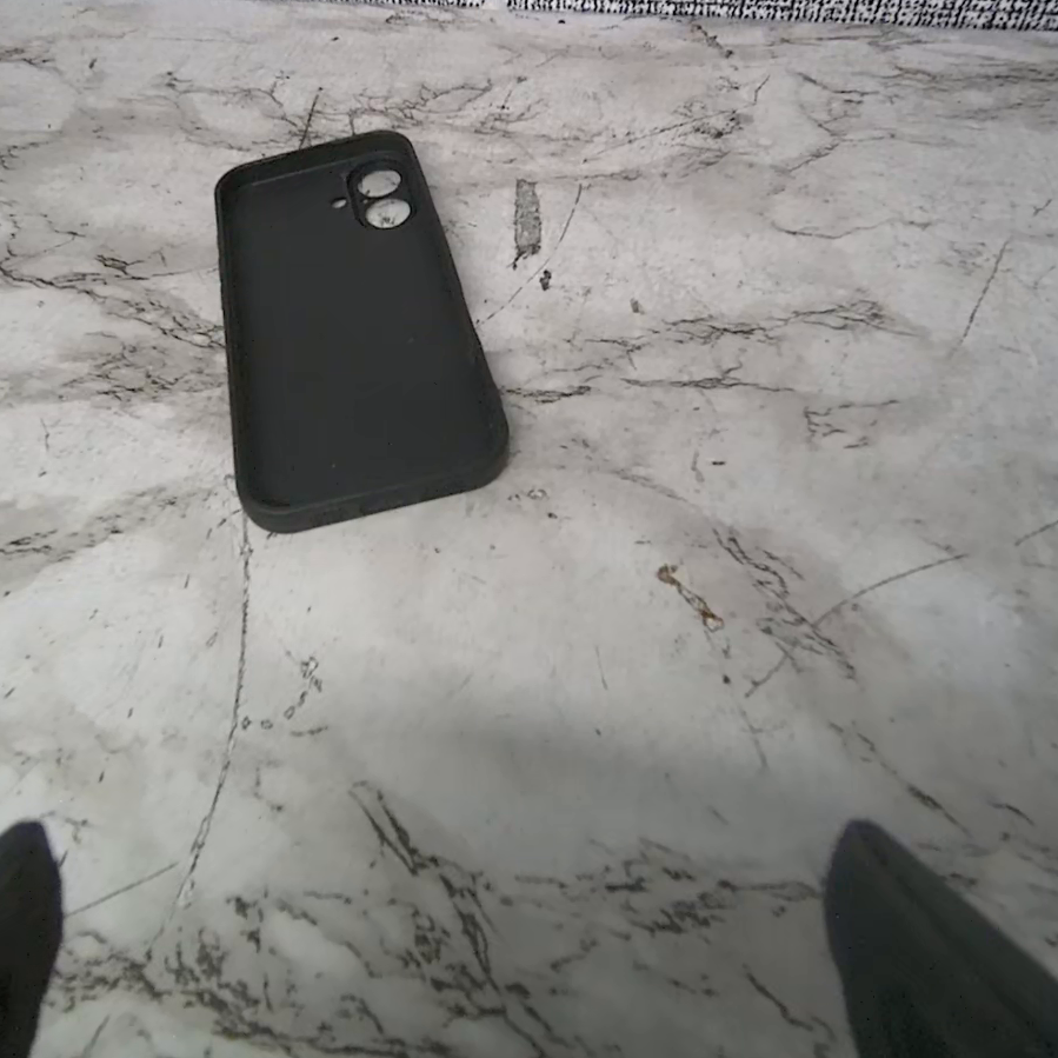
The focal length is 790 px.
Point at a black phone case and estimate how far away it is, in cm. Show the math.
Pixel: (364, 396)
Endpoints: (227, 357), (464, 300)
Apparent size = √((464 − 227)² + (357 − 300)²) = 244 px
Actual size ≈ 7.6 cm
Depth = focal length × actual size ÷ apparent size = 790 × 7.6 ÷ 244 = 24.6 cm
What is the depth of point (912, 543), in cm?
19.4
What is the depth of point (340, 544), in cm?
20.3
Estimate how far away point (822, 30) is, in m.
0.349
